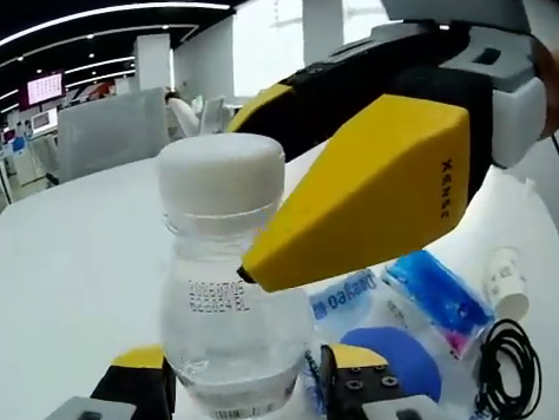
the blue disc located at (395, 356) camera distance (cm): 16.2
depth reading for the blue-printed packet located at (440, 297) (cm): 21.0
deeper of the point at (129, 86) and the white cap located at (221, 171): point at (129, 86)
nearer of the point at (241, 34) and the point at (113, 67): point at (241, 34)
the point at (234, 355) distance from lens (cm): 6.8
